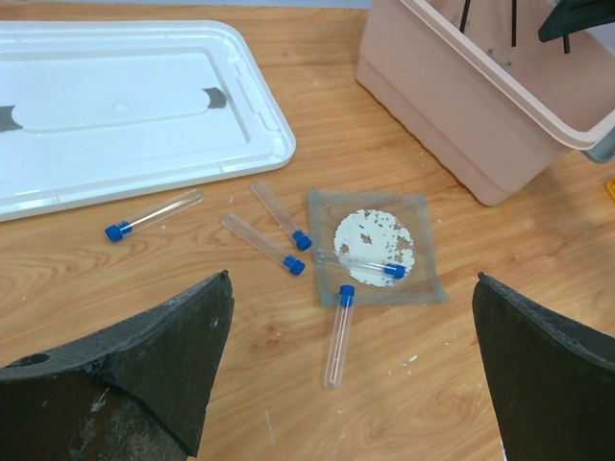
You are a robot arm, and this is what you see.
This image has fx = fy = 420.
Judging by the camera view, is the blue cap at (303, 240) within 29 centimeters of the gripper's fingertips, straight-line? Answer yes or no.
yes
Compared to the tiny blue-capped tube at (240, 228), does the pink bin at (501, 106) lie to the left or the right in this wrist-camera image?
right
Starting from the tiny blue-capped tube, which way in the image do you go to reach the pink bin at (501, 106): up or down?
up
